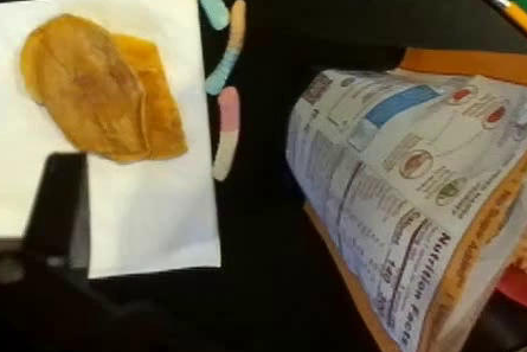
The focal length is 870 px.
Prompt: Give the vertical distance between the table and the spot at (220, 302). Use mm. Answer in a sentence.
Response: The spot at (220, 302) is 0 mm above the table.

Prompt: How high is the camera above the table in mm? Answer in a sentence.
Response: The lens's height over the table is 496 mm.

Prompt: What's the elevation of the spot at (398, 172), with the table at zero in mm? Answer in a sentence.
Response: The spot at (398, 172) is 132 mm above the table.

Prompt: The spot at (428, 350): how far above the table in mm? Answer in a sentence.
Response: Relative to the table, the height of the spot at (428, 350) is 186 mm.

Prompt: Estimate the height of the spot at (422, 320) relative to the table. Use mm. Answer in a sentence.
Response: The spot at (422, 320) is 180 mm above the table.

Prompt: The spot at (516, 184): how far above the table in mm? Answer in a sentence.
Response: The spot at (516, 184) is 193 mm above the table.

